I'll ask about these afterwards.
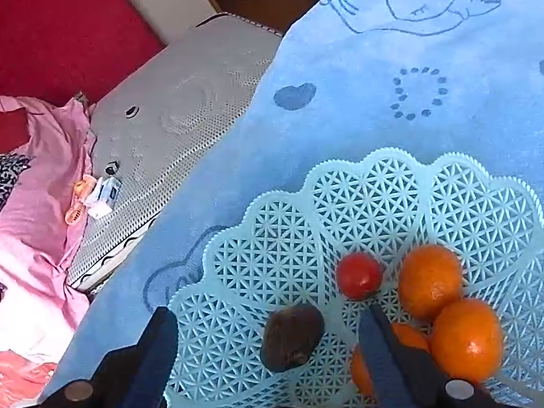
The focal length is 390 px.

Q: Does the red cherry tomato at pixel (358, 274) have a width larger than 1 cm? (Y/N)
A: Y
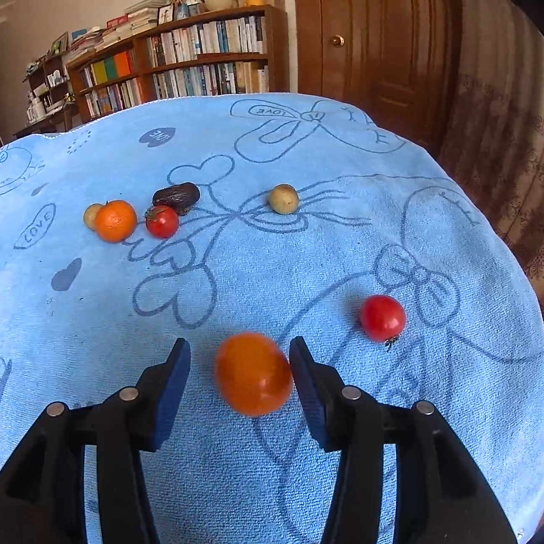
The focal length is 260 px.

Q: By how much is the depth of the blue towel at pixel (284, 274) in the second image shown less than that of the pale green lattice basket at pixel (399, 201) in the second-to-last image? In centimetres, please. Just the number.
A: 4.7
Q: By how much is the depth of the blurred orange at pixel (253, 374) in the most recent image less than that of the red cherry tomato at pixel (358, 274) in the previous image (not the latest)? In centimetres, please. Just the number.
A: 11.4
